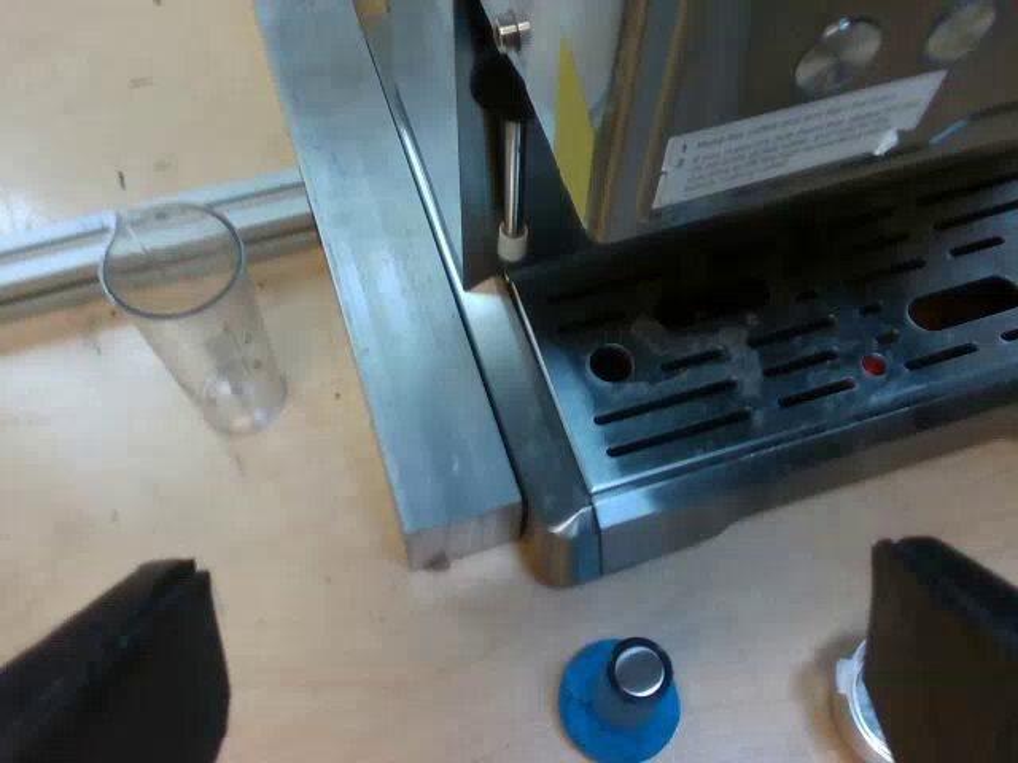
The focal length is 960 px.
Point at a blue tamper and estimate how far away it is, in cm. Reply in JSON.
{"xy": [621, 700], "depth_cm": 35.3}
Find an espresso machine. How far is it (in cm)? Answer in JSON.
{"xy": [748, 398], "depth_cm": 41.5}
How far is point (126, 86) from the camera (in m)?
0.552
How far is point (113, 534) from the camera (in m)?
0.437
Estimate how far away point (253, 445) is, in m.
0.459
